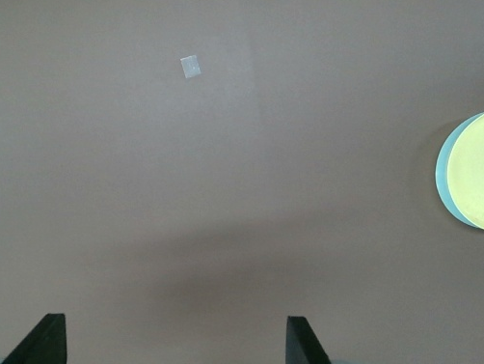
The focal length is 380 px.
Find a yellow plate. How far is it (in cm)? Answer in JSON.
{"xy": [481, 181], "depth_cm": 54.9}
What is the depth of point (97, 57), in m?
0.558
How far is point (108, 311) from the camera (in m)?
0.607
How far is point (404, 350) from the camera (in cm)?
59.7
